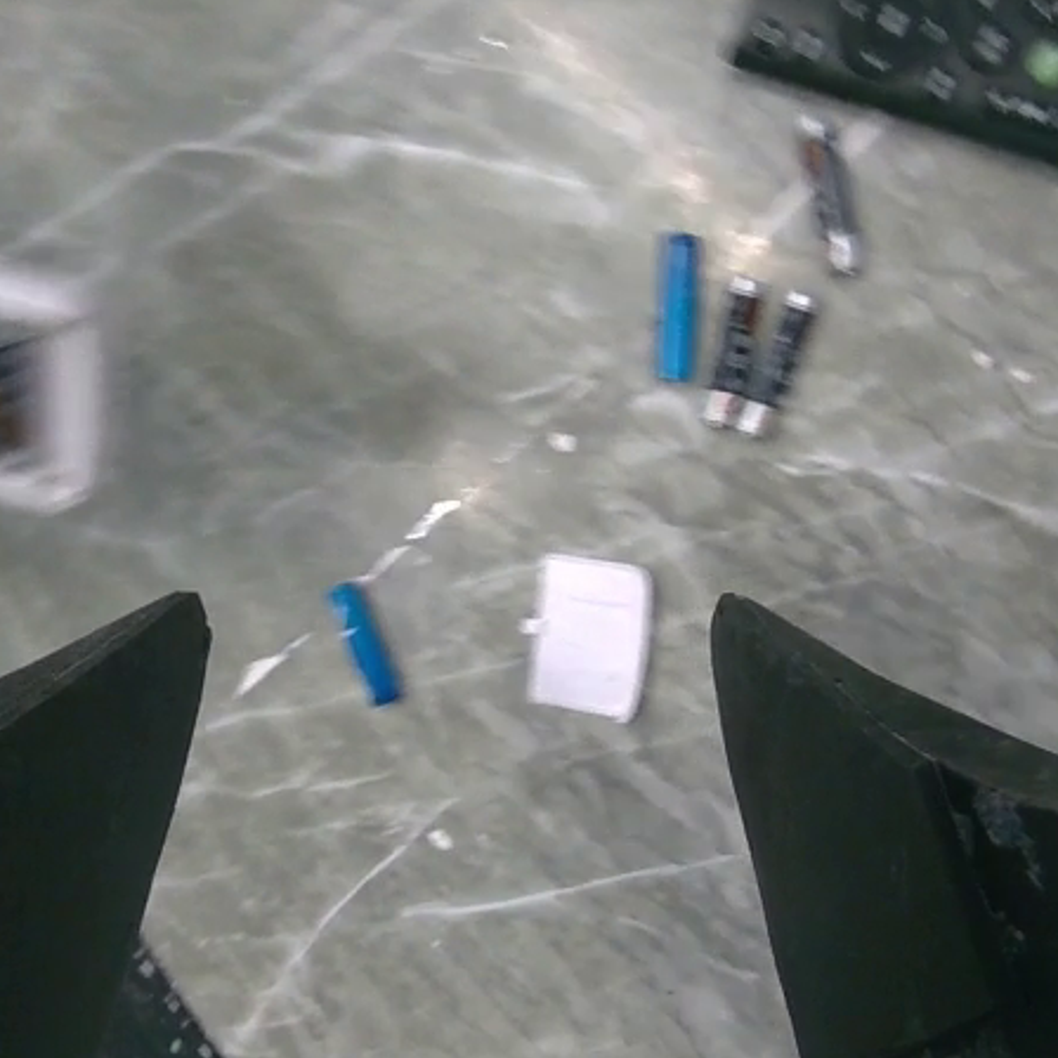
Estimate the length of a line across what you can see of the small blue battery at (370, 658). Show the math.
Physical size ≈ 4.3 cm
Opposite edges: (341, 583), (388, 702)
Apparent size = √((388 − 341)² + (702 − 583)²) = 128 px
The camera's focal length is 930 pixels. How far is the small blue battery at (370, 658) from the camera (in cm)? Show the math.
Depth = focal length × physical size ÷ apparent size = 930 × 4.3 ÷ 128 = 31.2 cm
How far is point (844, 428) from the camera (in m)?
0.268
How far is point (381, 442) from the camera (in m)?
0.314
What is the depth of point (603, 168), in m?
0.284
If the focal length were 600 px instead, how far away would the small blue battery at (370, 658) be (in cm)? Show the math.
Depth = focal length × physical size ÷ apparent size = 600 × 4.3 ÷ 128 = 20.2 cm
